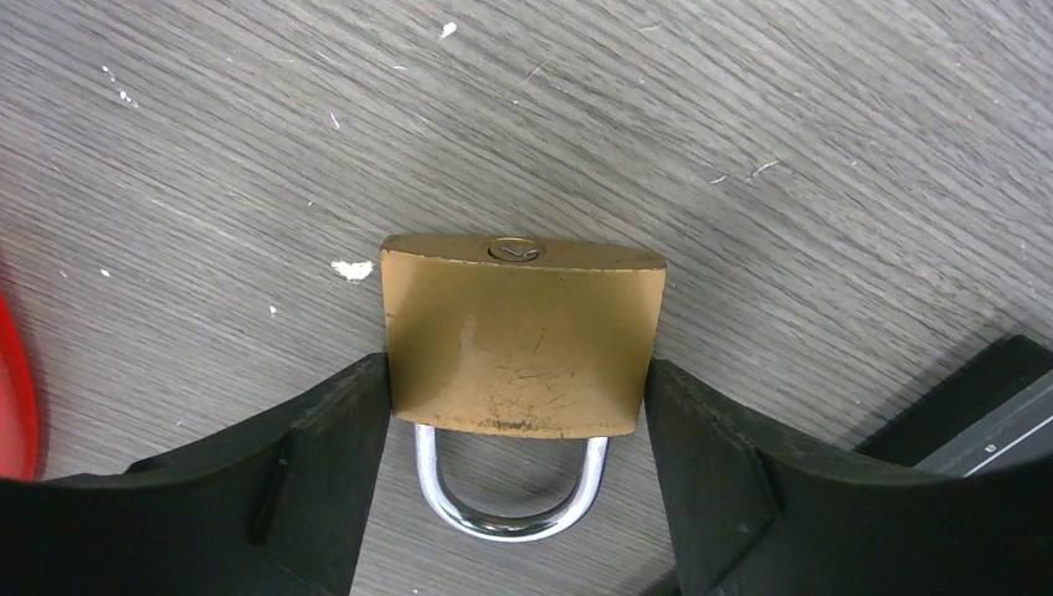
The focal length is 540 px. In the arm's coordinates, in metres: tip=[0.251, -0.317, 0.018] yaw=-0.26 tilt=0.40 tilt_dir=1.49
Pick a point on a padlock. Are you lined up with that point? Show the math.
Padlock: pixel (520, 316)
Where the gripper would land: (515, 365)
Offset right in the picture ≈ 0.003 m
Offset up in the picture ≈ 0.025 m
Picture right, in the arm's axes = (cos(yaw), sin(yaw)) = (cos(-0.26), sin(-0.26)) = (0.966, -0.257)
Picture up, in the arm's axes = (-sin(yaw), cos(yaw)) = (0.257, 0.966)
Move = offset right × picture right + offset up × picture up = 0.003 × (0.966, -0.257) + 0.025 × (0.257, 0.966) = (0.009, 0.023) m
New position = tip + move = (0.251, -0.317) + (0.009, 0.023) = (0.260, -0.294) m
Length of the move = √(0.009² + 0.023²) = 0.025 m
Lined up (within 0.02 m)? 0.025 ≥ 0.02, so no
